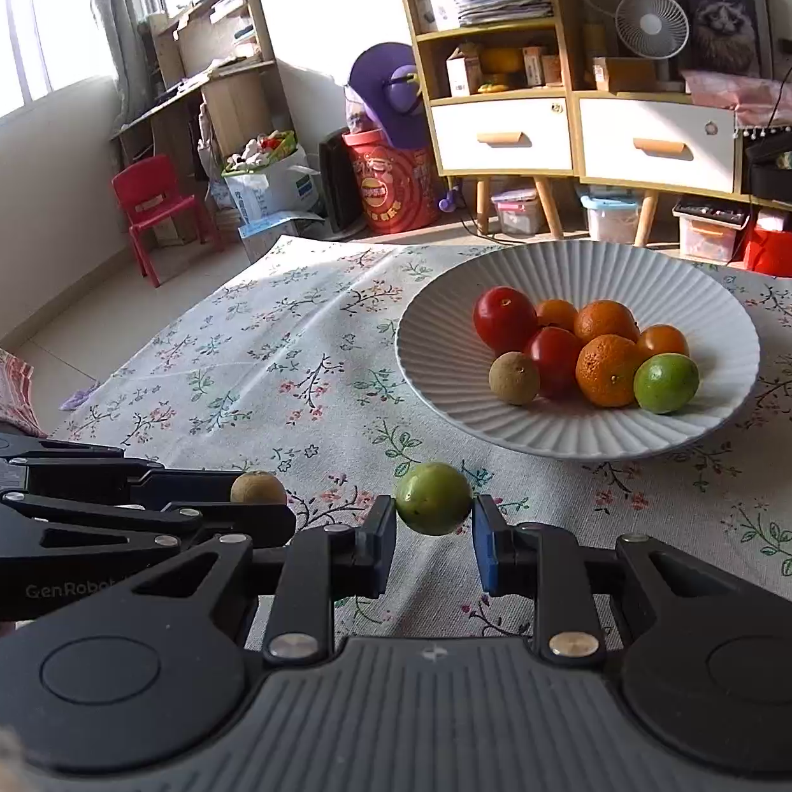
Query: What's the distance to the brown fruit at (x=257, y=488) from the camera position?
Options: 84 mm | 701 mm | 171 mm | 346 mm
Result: 171 mm
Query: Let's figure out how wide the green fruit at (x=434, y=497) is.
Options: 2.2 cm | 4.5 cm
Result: 2.2 cm
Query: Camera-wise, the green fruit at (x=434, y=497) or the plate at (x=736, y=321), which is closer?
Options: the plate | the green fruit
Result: the green fruit
